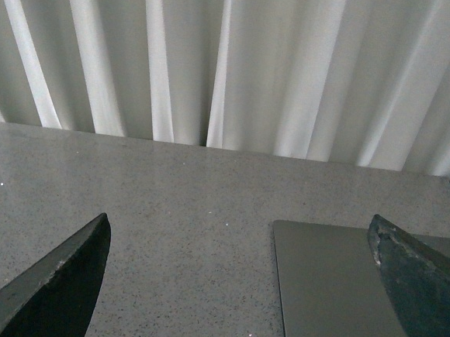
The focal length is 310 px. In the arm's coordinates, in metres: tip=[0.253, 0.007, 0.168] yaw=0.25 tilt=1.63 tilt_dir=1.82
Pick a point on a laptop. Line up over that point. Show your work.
Laptop: at (334, 299)
Going straight down, the gripper lands: below the picture
Gap right in the picture ≈ 0.161 m
Gap up in the picture ≈ 0.184 m
Picture right, in the arm's axes = (cos(yaw), sin(yaw)) = (cos(0.25), sin(0.25)) = (0.969, 0.247)
Picture up, in the arm's axes = (-sin(yaw), cos(yaw)) = (-0.247, 0.969)
Move = gap right × picture right + gap up × picture up = 0.161 × (0.969, 0.247) + 0.184 × (-0.247, 0.969) = (0.111, 0.218) m
Target = tip + move = (0.253, 0.007) + (0.111, 0.218) = (0.364, 0.225) m
Distance to move = √(0.111² + 0.218²) = 0.245 m
Lined up to begin with (within 0.02 m)? 0.245 ≥ 0.02, so no
